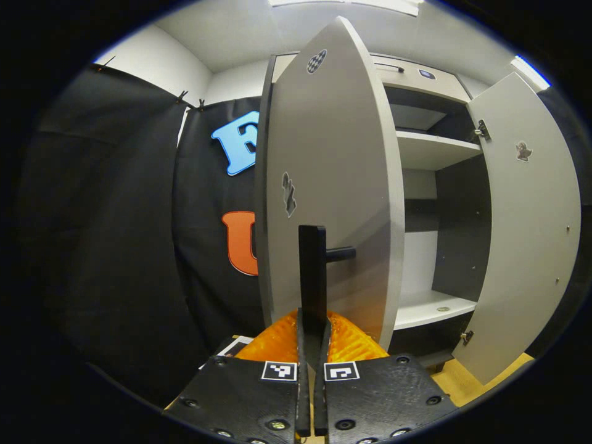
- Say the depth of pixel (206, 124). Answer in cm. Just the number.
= 80.1
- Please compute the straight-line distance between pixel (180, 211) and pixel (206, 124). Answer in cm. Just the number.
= 50.0
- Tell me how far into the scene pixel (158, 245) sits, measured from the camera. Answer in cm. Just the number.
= 65.6
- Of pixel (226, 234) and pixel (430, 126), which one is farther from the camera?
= pixel (226, 234)
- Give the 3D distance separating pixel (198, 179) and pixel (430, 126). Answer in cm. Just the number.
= 93.9
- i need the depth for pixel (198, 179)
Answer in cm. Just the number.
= 78.2
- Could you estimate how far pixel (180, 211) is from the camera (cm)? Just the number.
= 76.6
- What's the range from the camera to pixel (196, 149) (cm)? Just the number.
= 79.0
